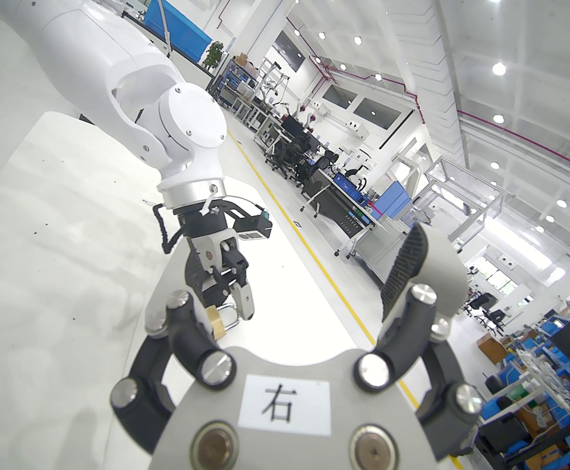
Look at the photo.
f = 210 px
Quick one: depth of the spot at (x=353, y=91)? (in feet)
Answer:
20.3ft
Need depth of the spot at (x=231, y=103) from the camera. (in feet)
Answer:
18.8ft
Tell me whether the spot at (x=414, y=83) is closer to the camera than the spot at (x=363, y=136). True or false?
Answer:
true
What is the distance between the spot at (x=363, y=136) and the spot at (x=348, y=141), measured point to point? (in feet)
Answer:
1.5ft
